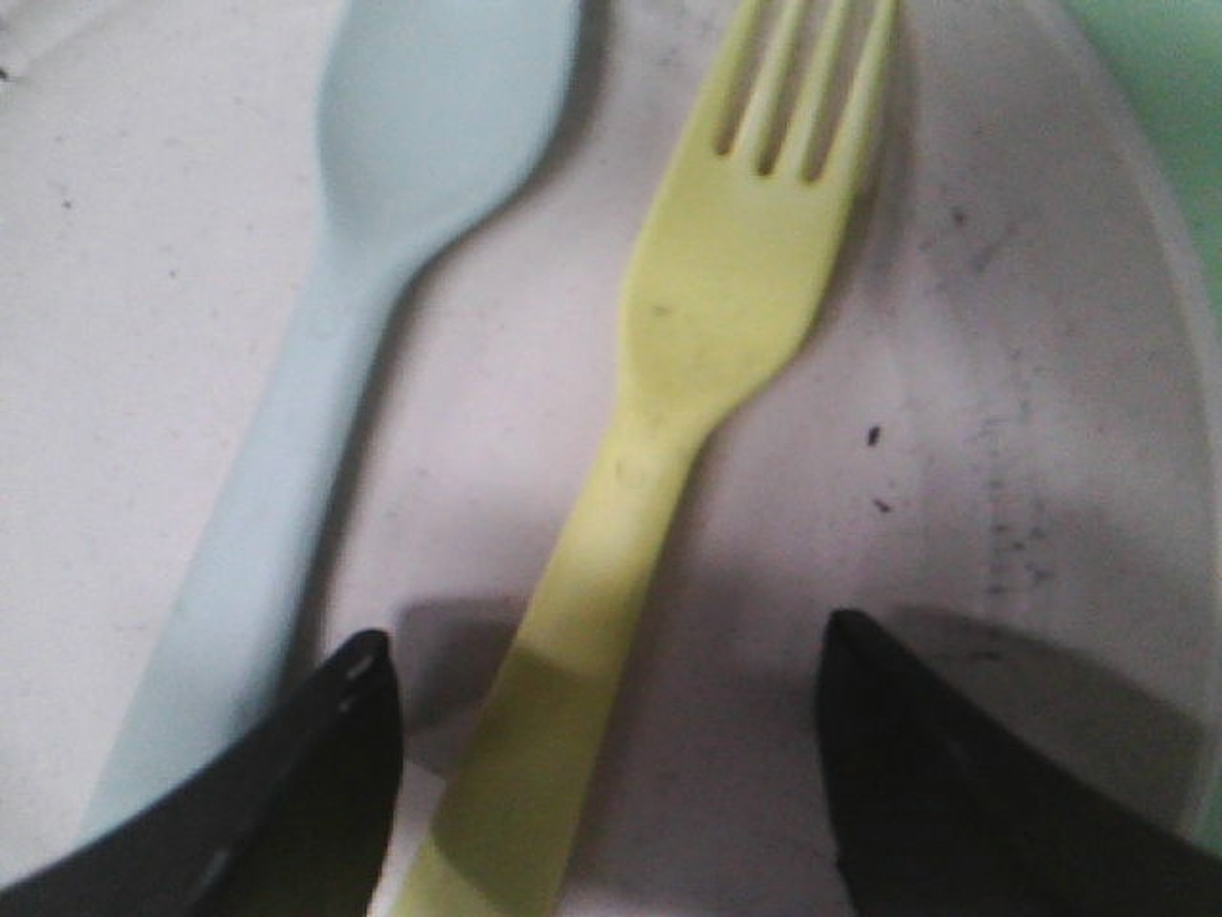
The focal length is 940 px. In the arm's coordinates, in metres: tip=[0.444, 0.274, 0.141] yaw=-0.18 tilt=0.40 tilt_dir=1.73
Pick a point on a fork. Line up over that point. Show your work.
Fork: at (749, 218)
Spot straight below the gripper: (630, 691)
Error right in the picture ≈ 0.016 m
Error up in the picture ≈ 0.059 m
Picture right, in the arm's axes = (cos(yaw), sin(yaw)) = (cos(-0.18), sin(-0.18)) = (0.984, -0.179)
Picture up, in the arm's axes = (-sin(yaw), cos(yaw)) = (0.179, 0.984)
Move = error right × picture right + error up × picture up = 0.016 × (0.984, -0.179) + 0.059 × (0.179, 0.984) = (0.026, 0.055) m
Target = tip + move = (0.444, 0.274) + (0.026, 0.055) = (0.470, 0.329) m
Distance to move = √(0.026² + 0.055²) = 0.061 m
Lined up already (within 0.02 m)? 0.061 ≥ 0.02, so no
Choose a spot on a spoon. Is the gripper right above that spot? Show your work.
Spoon: at (443, 90)
Spot straight below the gripper: (630, 691)
Error right in the picture ≈ -0.021 m
Error up in the picture ≈ 0.075 m
Picture right, in the arm's axes = (cos(yaw), sin(yaw)) = (cos(-0.18), sin(-0.18)) = (0.984, -0.179)
Picture up, in the arm's axes = (-sin(yaw), cos(yaw)) = (0.179, 0.984)
Move = error right × picture right + error up × picture up = -0.021 × (0.984, -0.179) + 0.075 × (0.179, 0.984) = (-0.007, 0.078) m
Target = tip + move = (0.444, 0.274) + (-0.007, 0.078) = (0.437, 0.352) m
Distance to move = √((-0.007)² + 0.078²) = 0.078 m
Lined up (within 0.02 m)? 0.078 ≥ 0.02, so no
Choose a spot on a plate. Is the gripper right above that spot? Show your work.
Plate: at (978, 463)
Spot straight below the gripper: (630, 691)
Error right in the picture ≈ 0.045 m
Error up in the picture ≈ 0.027 m
Picture right, in the arm's axes = (cos(yaw), sin(yaw)) = (cos(-0.18), sin(-0.18)) = (0.984, -0.179)
Picture up, in the arm's axes = (-sin(yaw), cos(yaw)) = (0.179, 0.984)
Move = error right × picture right + error up × picture up = 0.045 × (0.984, -0.179) + 0.027 × (0.179, 0.984) = (0.049, 0.019) m
Target = tip + move = (0.444, 0.274) + (0.049, 0.019) = (0.493, 0.293) m
Distance to move = √(0.049² + 0.019²) = 0.053 m
Lined up (within 0.02 m)? 0.053 ≥ 0.02, so no
